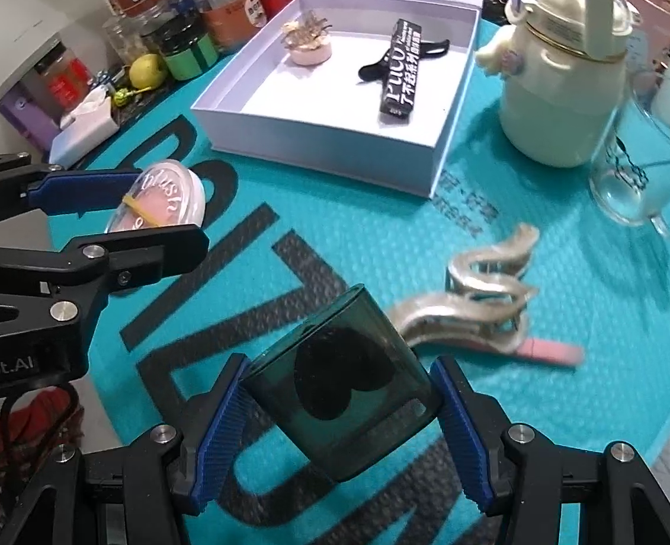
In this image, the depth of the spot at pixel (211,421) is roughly 3.3 inches.
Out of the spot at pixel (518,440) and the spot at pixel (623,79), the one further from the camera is the spot at pixel (623,79).
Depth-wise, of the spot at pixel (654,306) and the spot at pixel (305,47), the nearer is the spot at pixel (654,306).
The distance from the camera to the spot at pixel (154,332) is 10.7 inches.
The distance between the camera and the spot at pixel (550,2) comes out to 6.0 inches.
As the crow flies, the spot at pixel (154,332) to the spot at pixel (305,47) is 12.9 inches.
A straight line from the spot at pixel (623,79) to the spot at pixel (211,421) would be 11.8 inches long.
